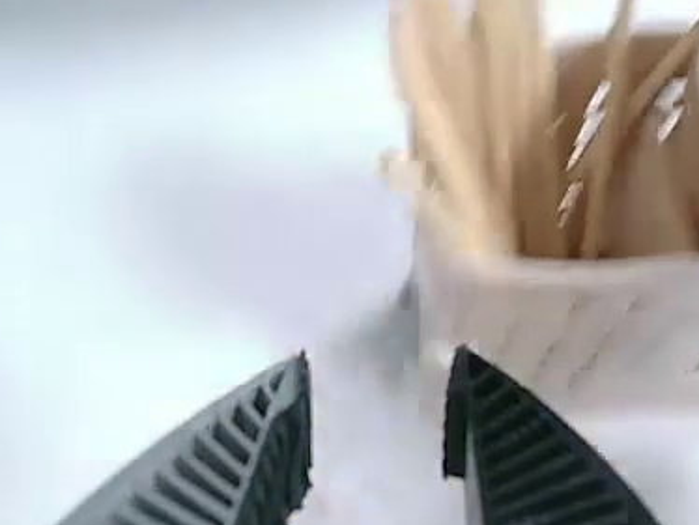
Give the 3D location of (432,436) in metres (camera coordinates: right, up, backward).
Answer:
(0.031, -0.064, -0.321)

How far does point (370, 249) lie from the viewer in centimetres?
34.6

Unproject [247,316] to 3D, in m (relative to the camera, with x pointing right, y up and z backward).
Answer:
(-0.040, -0.021, -0.335)

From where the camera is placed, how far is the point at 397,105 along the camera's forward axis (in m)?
0.37

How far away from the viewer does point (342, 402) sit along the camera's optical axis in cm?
32.4

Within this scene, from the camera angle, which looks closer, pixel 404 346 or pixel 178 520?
pixel 178 520

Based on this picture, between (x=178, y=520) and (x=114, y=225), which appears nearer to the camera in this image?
(x=178, y=520)

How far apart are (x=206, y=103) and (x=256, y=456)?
28.5 cm

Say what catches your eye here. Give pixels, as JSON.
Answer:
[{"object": "basket", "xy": [602, 316]}]

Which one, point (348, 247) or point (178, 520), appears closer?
point (178, 520)

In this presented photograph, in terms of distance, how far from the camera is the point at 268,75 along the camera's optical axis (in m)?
0.37

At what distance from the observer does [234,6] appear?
0.39 meters

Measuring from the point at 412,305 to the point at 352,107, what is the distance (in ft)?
0.30

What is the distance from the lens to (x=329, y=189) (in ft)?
1.16

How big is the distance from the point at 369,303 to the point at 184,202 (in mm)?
88

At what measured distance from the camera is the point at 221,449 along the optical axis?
0.342 feet

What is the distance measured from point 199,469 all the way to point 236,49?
30.4 centimetres

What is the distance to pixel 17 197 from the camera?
1.154 ft
